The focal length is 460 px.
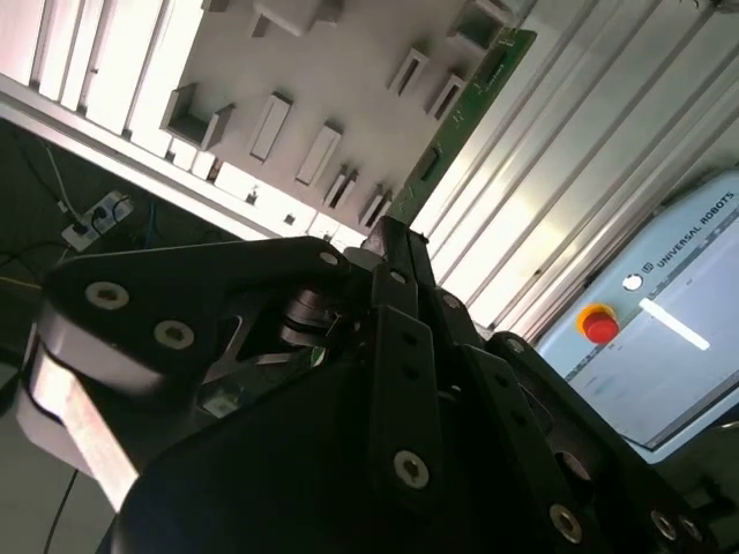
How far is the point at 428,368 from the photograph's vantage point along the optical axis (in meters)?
0.090

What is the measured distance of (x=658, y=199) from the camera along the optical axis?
41.4 cm

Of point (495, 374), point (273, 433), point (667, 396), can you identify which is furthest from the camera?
point (667, 396)

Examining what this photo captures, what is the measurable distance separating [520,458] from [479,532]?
13mm

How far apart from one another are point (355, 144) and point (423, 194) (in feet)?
0.762

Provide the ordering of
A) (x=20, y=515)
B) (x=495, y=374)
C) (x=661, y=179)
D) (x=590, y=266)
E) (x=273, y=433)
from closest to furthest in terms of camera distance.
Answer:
(x=273, y=433) → (x=495, y=374) → (x=661, y=179) → (x=590, y=266) → (x=20, y=515)

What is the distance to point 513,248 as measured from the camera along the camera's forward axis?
0.443m

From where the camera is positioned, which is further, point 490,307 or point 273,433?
point 490,307

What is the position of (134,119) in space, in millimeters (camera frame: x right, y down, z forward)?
(-202, -133, 392)

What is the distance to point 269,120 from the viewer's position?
1.224 feet

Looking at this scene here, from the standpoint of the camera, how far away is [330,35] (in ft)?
1.147

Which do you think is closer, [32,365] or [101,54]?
[32,365]

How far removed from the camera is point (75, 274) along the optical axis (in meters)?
0.075

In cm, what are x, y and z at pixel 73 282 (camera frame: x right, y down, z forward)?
(-4.8, 0.1, 7.3)

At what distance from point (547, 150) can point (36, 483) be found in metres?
1.742

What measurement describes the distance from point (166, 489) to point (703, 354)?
550mm

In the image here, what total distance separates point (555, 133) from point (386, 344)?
0.363 m

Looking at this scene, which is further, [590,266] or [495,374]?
[590,266]

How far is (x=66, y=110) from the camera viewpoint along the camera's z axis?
0.388 metres

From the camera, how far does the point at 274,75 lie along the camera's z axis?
364 millimetres

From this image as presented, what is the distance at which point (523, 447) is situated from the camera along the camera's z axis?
0.258 feet

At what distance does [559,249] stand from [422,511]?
0.425m

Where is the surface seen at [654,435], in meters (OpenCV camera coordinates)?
(0.328, 0.186, 0.518)
